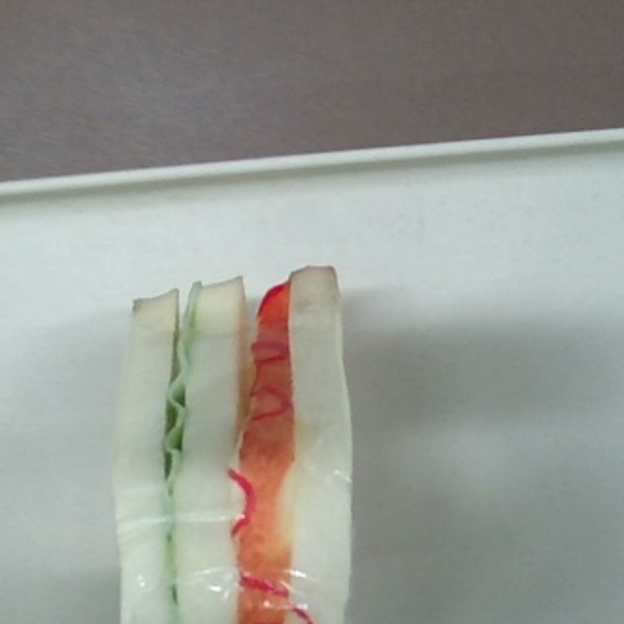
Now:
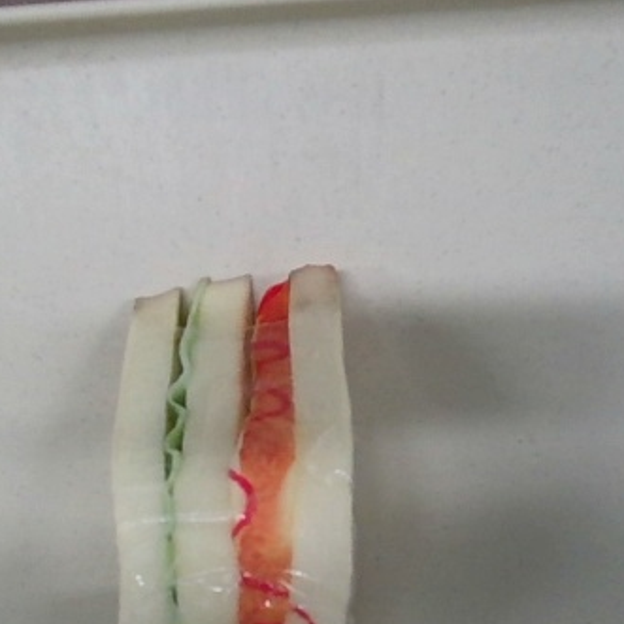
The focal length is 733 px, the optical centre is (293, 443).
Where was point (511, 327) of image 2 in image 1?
[527, 392]
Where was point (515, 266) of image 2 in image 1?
[529, 345]
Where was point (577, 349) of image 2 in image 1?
[580, 409]
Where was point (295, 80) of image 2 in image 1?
[354, 205]
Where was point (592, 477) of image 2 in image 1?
[595, 511]
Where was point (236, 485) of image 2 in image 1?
moved
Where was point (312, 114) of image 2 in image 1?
[367, 231]
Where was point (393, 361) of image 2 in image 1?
[433, 421]
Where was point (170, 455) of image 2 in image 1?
moved
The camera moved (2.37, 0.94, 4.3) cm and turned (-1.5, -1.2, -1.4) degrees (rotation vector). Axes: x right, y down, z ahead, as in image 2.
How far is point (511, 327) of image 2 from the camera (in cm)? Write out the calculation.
Match in image 1: (527, 392)
Lens distortion: small
Corrected for the turn = (527, 392) rotated by (1.5, 1.2, 1.4) degrees = (546, 378)
Parallax in y = 378 - 327 = 51 px
Pixels from centre = 378 - 443 = -65 px
Depth = (focal length * move down - pixels from centre * move ahead) / parallax = (733 * 0.94 - (-65) * 4.3) / 51 = (689.02 - (-279.5)) / 51 = 968.52 / 51 = 19.0 cm
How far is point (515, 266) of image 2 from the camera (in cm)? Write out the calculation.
Match in image 1: (529, 345)
Lens distortion: small
Corrected for the turn = (529, 345) rotated by (1.5, 1.2, 1.4) degrees = (550, 331)
Parallax in y = 331 - 266 = 65 px
Pixels from centre = 331 - 443 = -112 px
Depth = (focal length * move down - pixels from centre * move ahead) / parallax = (733 * 0.94 - (-112) * 4.3) / 65 = (689.02 - (-481.6)) / 65 = 1170.62 / 65 = 18.0 cm
